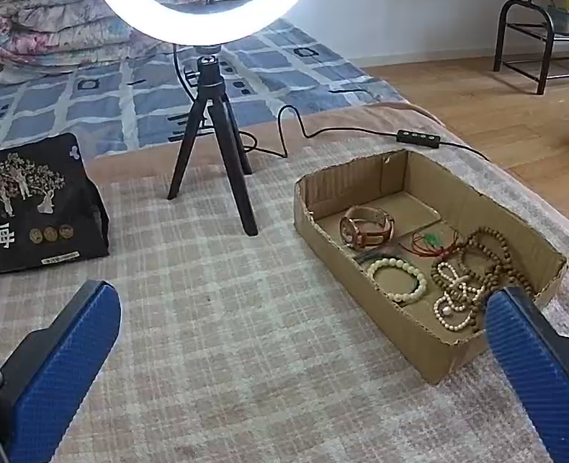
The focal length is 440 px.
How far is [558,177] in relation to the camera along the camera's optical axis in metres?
1.158

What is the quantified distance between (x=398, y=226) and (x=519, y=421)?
0.263 meters

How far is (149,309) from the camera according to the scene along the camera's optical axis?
0.423 metres

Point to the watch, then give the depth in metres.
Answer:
[367,225], 0.500 metres

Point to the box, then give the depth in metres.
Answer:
(449, 355), 0.308 metres

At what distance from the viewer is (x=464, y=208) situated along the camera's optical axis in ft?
1.548

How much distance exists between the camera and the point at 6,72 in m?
1.010

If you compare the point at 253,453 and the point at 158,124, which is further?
the point at 158,124

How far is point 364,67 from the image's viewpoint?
1914 millimetres

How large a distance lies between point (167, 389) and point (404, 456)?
0.196m

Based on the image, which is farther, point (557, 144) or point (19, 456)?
point (557, 144)

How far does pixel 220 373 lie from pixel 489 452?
0.747 feet

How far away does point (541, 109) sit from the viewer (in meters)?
1.535

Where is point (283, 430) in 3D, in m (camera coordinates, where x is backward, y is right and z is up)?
(-0.322, -0.002, -0.156)

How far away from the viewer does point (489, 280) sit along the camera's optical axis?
16.02 inches

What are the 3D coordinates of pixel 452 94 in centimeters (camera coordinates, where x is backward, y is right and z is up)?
(-166.9, 69.4, 54.8)

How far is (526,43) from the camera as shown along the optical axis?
80.45 inches

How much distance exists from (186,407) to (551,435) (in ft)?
1.017

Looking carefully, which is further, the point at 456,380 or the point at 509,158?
the point at 509,158
